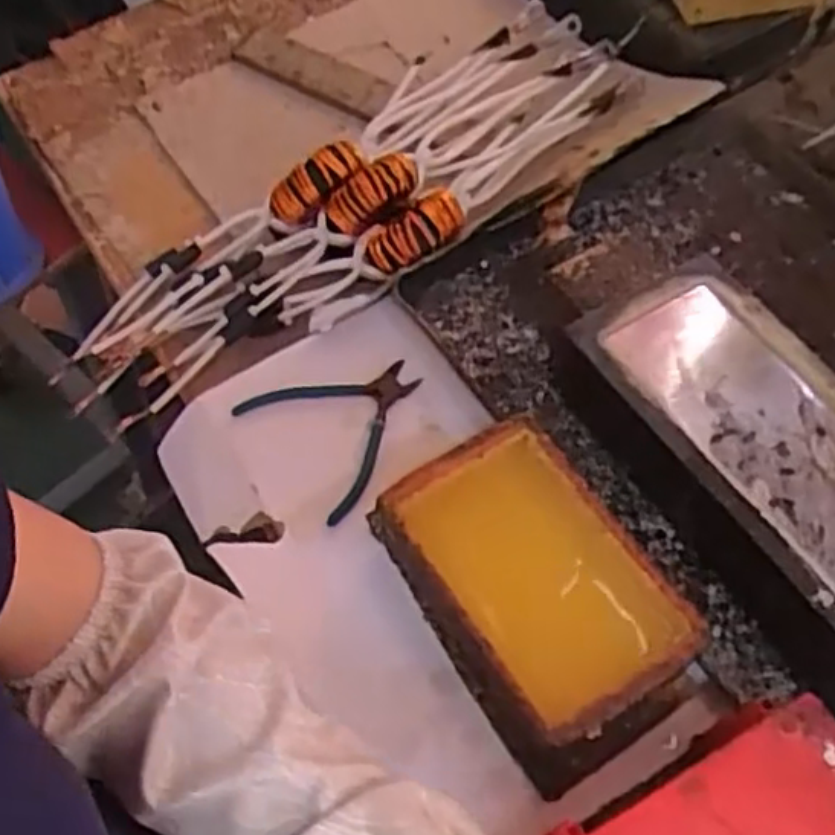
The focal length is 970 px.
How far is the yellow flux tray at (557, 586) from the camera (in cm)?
66.3
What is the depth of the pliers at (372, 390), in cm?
76.9
